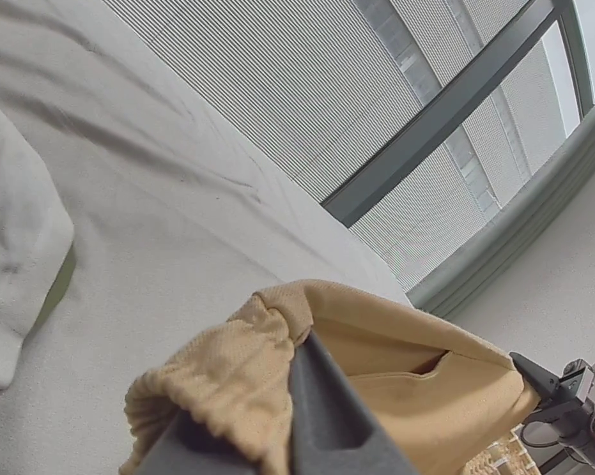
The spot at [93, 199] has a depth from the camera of 23.9 centimetres.
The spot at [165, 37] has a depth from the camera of 84.1 centimetres.
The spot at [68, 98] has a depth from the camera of 27.3 centimetres.
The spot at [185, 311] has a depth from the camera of 26.0 centimetres.
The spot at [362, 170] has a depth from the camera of 143.3 centimetres.
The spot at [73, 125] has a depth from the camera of 26.1 centimetres.
